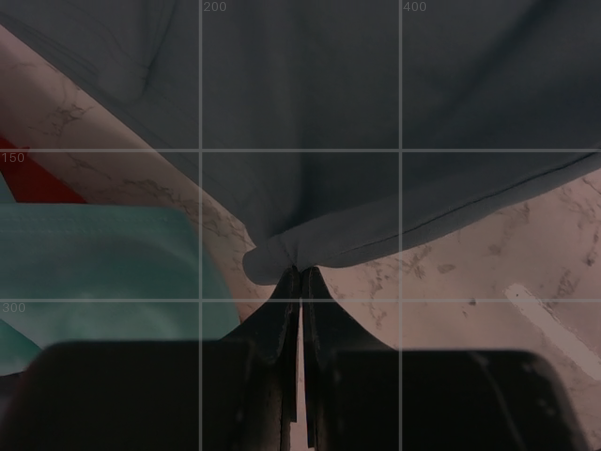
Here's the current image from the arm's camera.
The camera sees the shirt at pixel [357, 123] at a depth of 20cm.
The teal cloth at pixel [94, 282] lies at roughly 18cm from the camera.
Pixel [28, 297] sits 16cm from the camera.
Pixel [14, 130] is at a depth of 24cm.
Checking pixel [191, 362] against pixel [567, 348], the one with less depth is pixel [191, 362].
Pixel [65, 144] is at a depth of 24cm.
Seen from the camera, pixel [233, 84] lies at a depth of 20cm.
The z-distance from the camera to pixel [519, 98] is 18cm.
